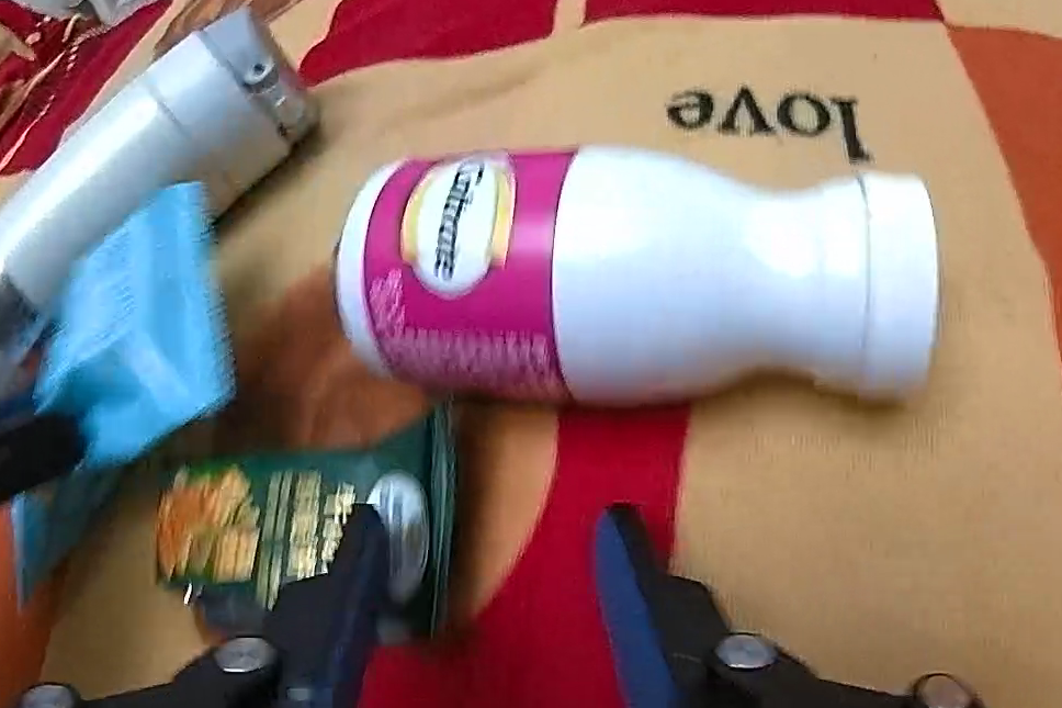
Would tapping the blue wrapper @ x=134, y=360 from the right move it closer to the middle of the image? No.
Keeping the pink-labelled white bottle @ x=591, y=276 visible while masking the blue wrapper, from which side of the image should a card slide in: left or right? Left.
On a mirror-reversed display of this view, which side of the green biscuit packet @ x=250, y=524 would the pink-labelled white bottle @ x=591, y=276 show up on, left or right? Left.
